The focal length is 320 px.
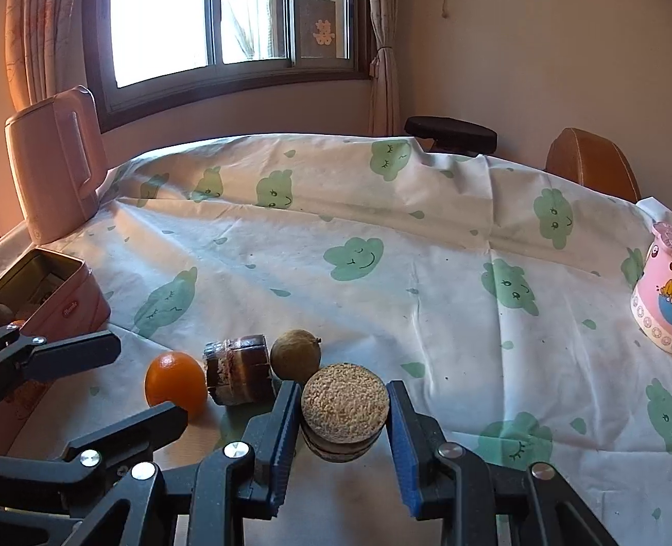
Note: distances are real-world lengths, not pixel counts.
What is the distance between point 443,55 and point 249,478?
2.563 meters

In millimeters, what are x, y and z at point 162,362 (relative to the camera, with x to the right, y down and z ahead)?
(-86, 42, 135)

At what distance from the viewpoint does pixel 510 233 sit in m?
0.259

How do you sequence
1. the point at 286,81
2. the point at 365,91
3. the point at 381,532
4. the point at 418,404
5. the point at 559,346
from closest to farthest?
the point at 381,532, the point at 418,404, the point at 559,346, the point at 286,81, the point at 365,91

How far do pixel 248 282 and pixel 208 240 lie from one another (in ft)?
0.277

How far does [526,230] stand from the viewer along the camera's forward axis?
0.254 meters

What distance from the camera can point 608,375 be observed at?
145 mm

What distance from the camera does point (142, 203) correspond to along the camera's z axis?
0.351m

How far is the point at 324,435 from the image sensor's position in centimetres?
9.5

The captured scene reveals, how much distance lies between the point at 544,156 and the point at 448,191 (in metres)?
2.177

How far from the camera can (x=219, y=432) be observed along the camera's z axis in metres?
0.133

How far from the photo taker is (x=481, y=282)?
22.2cm

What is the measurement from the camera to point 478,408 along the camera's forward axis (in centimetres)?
13.8

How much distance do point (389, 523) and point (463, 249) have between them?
22.3 centimetres

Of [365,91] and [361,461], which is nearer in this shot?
[361,461]

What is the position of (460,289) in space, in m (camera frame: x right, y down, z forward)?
(0.089, 0.011, 0.214)

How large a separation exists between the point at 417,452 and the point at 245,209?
0.955ft

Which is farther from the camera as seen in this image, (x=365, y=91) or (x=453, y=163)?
(x=365, y=91)

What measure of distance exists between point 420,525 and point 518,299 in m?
0.170

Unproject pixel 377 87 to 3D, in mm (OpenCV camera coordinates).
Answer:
(283, -1323, 1959)

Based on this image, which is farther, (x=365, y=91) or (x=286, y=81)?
(x=365, y=91)

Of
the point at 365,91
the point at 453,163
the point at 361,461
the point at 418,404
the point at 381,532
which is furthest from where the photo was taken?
the point at 365,91

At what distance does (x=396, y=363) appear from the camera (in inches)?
6.50
